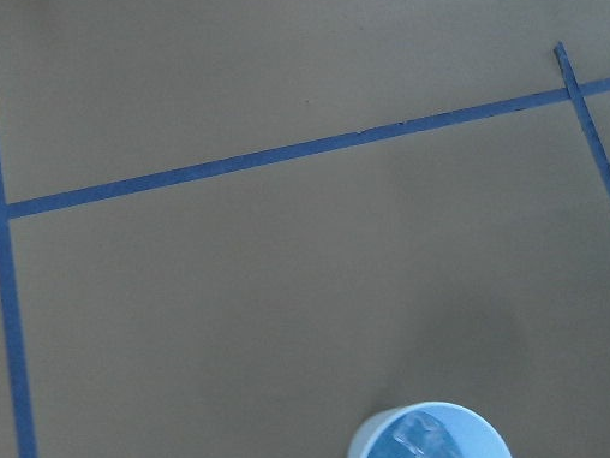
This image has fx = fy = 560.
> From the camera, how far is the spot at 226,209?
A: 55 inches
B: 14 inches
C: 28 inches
B
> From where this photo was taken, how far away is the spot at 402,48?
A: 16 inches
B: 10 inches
A
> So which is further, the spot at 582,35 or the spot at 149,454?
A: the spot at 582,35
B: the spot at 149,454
A
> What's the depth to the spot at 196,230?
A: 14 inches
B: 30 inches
A
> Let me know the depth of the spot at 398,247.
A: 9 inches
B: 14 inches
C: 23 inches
B
